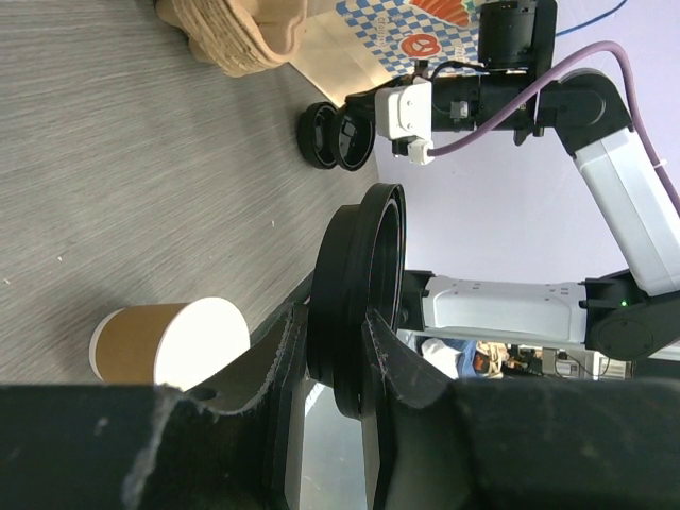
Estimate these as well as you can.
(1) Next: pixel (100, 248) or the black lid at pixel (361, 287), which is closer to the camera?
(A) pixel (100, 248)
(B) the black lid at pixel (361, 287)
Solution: B
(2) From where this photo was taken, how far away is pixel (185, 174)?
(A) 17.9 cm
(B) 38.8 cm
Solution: B
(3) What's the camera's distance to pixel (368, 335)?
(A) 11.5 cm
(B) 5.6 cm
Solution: A
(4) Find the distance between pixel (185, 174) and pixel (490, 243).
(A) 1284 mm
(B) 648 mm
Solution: B
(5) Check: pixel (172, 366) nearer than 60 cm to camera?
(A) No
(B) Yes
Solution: B
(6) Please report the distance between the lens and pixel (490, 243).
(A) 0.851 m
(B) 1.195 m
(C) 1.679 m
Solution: A
